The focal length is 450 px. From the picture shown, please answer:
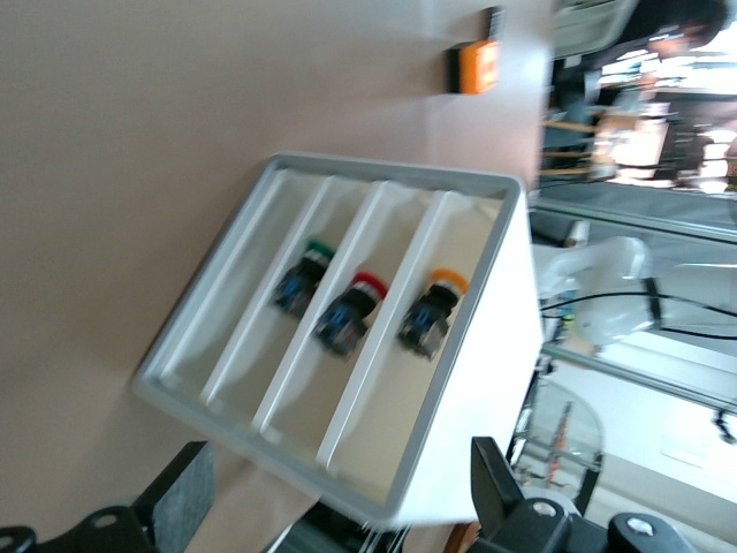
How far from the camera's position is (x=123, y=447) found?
0.437 metres

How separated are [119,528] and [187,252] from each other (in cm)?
37.5

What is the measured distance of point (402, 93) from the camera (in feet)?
2.281

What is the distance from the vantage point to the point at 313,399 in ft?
1.239

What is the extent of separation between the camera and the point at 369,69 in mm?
612

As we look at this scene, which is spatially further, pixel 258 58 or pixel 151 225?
pixel 258 58

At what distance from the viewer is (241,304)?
1.537 feet

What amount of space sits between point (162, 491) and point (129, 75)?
0.355m

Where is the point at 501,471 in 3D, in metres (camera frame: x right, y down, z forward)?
(0.036, 0.054, 0.125)

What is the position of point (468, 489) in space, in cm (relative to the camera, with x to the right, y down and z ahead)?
(9.4, 20.4, 43.7)

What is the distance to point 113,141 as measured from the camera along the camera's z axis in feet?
1.177

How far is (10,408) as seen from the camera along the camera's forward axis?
345 millimetres

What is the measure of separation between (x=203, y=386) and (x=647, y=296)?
76.2cm

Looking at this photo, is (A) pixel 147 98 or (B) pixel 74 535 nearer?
(B) pixel 74 535

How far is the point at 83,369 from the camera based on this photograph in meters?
0.385

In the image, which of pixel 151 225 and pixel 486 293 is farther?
pixel 151 225

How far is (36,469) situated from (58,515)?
0.058 metres

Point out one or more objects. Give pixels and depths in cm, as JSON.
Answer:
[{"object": "red button", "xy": [351, 313], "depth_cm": 39.6}, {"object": "green button", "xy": [304, 277], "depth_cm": 43.5}]
